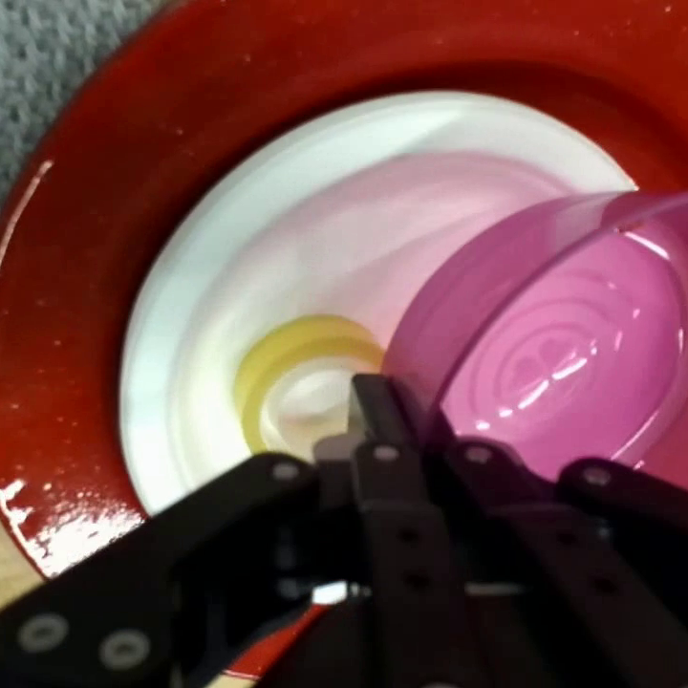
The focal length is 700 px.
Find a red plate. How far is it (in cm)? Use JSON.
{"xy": [66, 288], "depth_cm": 16.9}
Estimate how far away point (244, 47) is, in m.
0.15
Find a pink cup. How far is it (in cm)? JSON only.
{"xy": [563, 325], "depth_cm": 18.7}
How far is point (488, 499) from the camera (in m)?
0.11
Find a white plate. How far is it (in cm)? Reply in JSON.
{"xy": [467, 119], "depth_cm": 16.5}
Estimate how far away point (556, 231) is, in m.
0.15
